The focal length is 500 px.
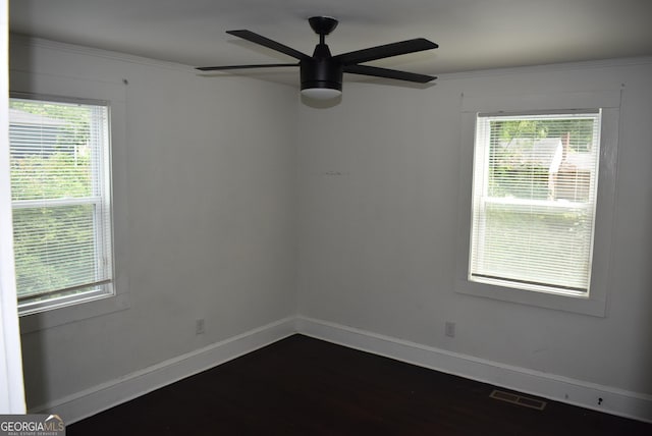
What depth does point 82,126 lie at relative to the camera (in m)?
3.21

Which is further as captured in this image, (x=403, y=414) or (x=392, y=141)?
(x=392, y=141)

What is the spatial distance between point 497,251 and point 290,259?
1.98 metres

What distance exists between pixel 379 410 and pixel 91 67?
3.00m

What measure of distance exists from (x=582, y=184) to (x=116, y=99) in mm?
3267

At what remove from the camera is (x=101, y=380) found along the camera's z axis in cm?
340

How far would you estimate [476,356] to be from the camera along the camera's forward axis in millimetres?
4000

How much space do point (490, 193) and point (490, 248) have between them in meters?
0.43

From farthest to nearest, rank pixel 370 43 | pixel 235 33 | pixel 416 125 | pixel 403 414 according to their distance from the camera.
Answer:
pixel 416 125 → pixel 403 414 → pixel 370 43 → pixel 235 33

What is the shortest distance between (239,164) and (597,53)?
2.77 m

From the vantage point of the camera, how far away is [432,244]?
4145 mm

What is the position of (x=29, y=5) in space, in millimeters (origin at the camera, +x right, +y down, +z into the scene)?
(-1362, -974, 2281)

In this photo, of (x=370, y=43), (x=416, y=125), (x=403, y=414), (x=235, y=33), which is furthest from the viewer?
(x=416, y=125)

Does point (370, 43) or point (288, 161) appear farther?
point (288, 161)

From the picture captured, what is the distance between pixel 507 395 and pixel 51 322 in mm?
3190

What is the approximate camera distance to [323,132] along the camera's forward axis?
4.68m

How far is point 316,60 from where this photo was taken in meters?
2.26

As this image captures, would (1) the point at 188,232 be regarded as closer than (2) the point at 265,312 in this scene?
Yes

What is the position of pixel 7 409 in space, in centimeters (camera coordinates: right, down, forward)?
(-38, 23, 60)

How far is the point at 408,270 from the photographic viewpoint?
4.29 metres

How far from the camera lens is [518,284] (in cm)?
379

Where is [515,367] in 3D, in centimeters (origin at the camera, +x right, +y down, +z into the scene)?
(146, 115, 382)

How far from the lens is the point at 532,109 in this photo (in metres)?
3.61
